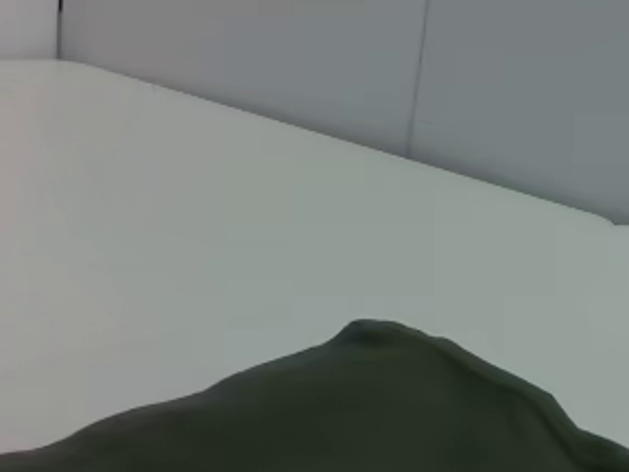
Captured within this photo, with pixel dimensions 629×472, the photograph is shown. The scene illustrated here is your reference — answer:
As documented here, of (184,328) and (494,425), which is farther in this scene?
(184,328)

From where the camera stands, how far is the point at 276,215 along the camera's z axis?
2.610 feet

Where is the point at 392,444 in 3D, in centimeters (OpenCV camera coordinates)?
(2.7, 7.4, 46.4)

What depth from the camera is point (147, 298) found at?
618mm

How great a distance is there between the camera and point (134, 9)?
1.160 m

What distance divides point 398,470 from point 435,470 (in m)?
0.013

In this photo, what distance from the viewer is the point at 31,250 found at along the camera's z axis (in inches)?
26.42

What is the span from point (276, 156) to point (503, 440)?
0.505 meters

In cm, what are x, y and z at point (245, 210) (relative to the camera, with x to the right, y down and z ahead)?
(-4.1, -1.5, 79.8)

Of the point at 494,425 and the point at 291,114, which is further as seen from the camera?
the point at 291,114

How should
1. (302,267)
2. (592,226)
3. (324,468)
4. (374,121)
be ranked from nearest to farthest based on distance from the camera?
1. (324,468)
2. (302,267)
3. (592,226)
4. (374,121)

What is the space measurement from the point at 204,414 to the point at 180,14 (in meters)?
0.709

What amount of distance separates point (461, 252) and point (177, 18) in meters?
0.457

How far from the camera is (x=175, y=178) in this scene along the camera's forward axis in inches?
33.76

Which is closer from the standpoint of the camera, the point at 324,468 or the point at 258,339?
the point at 324,468

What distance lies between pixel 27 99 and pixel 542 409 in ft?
2.095

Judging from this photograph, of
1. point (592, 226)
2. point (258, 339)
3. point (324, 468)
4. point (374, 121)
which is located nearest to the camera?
point (324, 468)

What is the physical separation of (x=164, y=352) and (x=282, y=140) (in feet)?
1.560

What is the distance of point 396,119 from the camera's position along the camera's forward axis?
1.018 meters

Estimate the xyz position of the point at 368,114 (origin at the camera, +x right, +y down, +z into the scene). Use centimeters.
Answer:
(4.1, -9.3, 103.4)

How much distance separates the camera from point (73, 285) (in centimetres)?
62.8

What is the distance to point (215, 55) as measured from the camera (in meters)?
1.118

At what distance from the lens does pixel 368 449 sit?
46.0 centimetres
